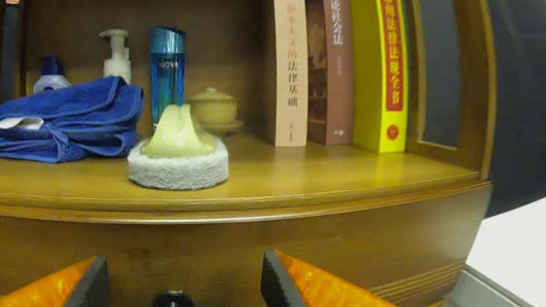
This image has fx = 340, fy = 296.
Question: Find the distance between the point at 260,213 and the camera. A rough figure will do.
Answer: Depth: 0.24 m.

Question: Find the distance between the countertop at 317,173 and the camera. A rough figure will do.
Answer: Depth: 0.32 m.

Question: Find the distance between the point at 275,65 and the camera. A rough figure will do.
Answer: Depth: 0.45 m.

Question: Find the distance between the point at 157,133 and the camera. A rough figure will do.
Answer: Depth: 0.26 m.

